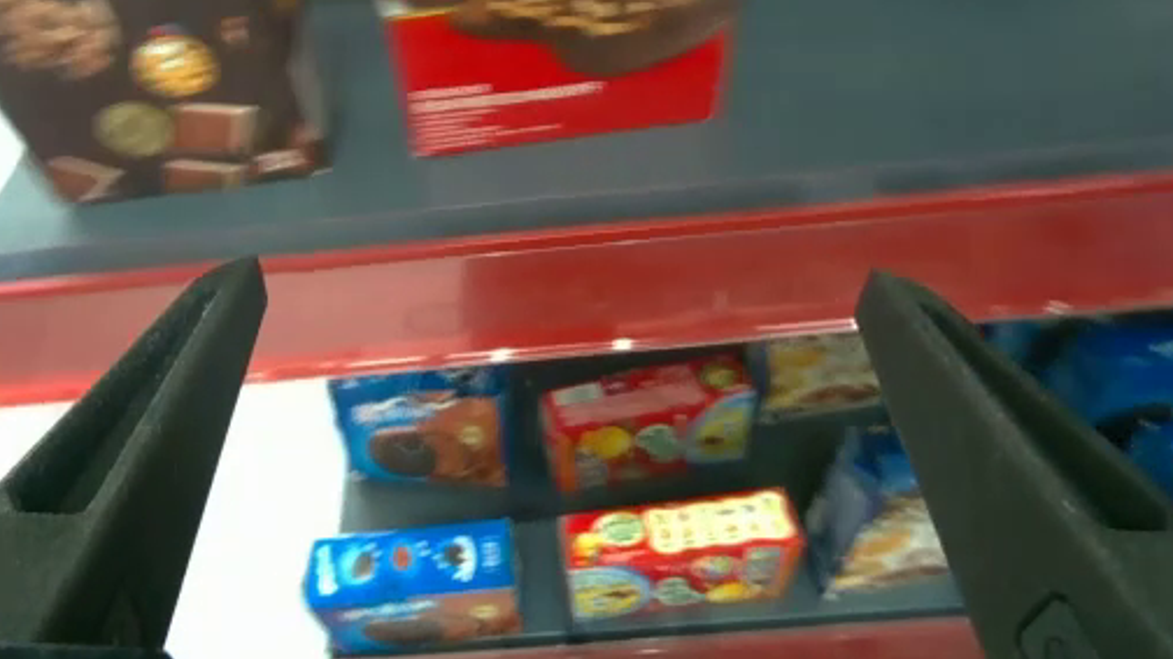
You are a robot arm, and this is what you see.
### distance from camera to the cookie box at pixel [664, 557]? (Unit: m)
Looks like 0.474 metres.

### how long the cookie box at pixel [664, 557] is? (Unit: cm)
Around 14.6 centimetres long.

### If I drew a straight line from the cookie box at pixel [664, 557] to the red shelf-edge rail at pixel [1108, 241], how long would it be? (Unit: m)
0.307 metres

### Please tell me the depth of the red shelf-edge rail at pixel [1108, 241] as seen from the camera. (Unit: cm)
Close to 22.8 centimetres.

